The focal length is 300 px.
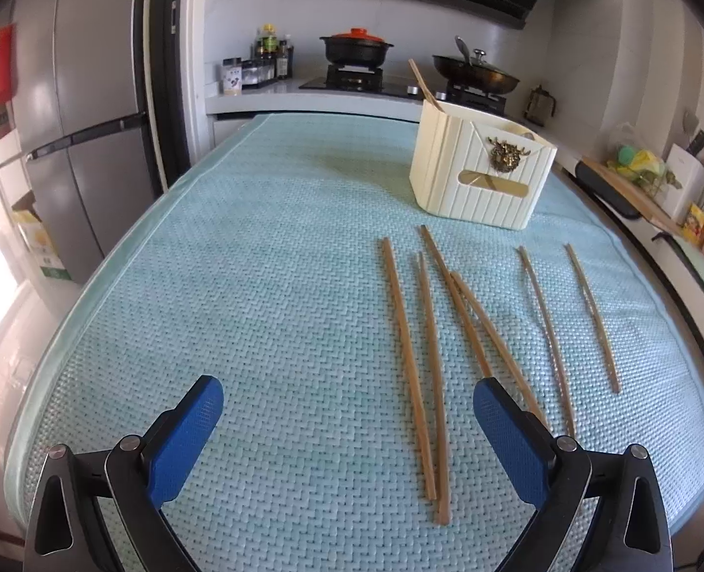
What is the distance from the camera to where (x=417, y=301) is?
0.240 meters

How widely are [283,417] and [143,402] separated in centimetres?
9.6

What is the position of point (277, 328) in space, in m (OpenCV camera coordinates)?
(-0.053, 0.030, 0.209)

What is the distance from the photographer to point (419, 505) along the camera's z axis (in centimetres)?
12.7

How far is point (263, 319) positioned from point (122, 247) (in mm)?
203

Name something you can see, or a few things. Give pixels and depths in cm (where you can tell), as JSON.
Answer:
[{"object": "light blue woven mat", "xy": [252, 273], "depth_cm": 24.6}, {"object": "cream ribbed utensil holder", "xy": [480, 171], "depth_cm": 29.9}, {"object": "fridge", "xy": [81, 132]}]

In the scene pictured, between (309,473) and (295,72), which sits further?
(295,72)

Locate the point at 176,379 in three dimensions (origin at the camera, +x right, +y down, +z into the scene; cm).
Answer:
(-11.5, 6.1, 16.7)

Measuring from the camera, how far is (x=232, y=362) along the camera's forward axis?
184 mm

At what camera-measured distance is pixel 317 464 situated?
0.142m

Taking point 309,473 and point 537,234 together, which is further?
point 537,234

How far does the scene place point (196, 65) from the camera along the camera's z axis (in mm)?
534

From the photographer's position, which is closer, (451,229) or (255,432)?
(255,432)

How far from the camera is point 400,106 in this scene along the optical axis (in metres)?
0.657

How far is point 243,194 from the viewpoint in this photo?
1.131 feet

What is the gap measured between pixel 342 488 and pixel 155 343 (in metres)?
0.162

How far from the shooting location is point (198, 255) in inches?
10.21

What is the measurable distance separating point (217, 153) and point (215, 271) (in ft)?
1.069
